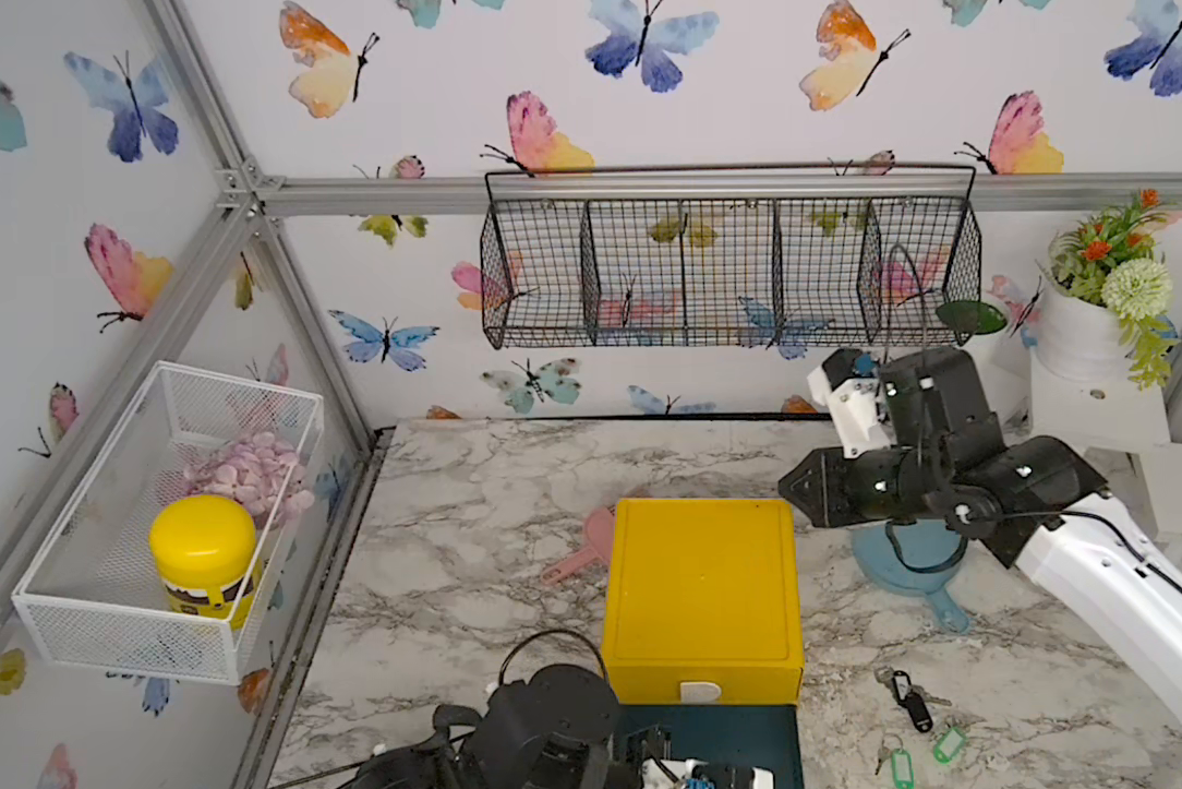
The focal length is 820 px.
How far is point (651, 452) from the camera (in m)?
1.22
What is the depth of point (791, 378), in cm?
121.5
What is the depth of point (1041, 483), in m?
0.54
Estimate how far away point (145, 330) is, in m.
0.78
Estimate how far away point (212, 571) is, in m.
0.65
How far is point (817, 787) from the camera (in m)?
0.90
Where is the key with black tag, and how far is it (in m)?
(917, 703), 0.959 m
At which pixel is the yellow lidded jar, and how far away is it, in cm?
(205, 549), 64.2 cm
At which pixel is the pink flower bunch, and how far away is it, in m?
(262, 471), 0.704 m
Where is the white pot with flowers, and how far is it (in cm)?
(1106, 312), 86.7 cm
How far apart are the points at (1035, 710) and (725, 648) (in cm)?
43.2
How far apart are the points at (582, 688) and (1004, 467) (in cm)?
30.9
